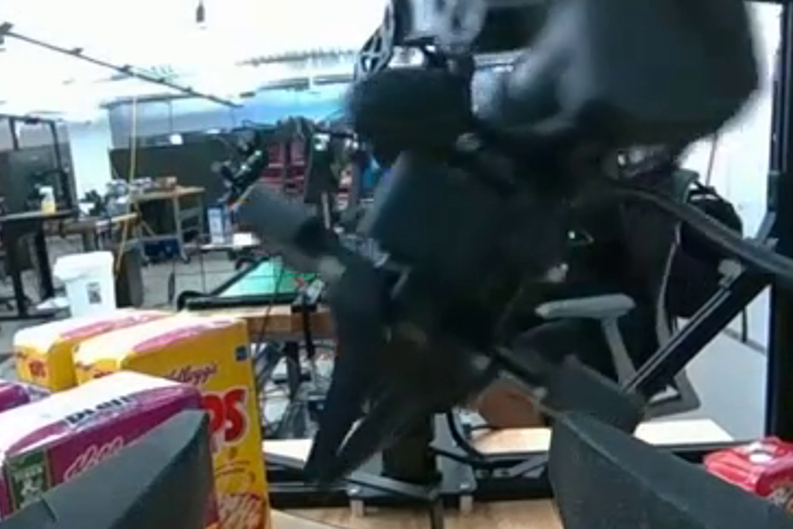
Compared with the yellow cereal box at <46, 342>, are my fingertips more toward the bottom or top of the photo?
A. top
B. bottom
B

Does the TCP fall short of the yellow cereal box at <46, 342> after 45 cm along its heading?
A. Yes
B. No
B

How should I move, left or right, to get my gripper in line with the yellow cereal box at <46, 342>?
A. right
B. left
B

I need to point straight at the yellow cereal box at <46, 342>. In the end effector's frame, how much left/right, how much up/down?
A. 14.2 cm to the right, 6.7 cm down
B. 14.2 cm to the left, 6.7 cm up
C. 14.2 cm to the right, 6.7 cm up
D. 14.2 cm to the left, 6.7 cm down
D

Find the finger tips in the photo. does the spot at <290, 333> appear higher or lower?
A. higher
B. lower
A

